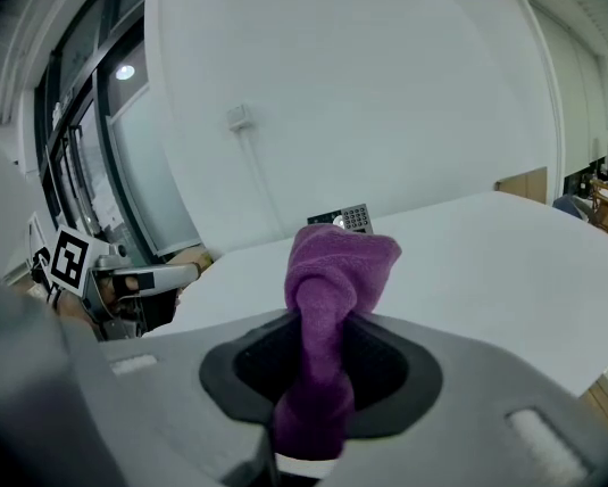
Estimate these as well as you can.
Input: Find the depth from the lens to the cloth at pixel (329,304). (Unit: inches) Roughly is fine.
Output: 4 inches.
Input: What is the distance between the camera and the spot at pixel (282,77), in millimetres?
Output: 456 millimetres.
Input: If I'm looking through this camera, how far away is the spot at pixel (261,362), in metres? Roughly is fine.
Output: 0.07 metres.
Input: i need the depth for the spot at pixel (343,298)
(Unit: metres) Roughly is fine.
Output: 0.10 metres.
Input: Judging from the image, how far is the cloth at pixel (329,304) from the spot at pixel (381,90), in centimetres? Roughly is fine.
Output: 72 centimetres.
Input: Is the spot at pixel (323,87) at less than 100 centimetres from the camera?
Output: Yes.
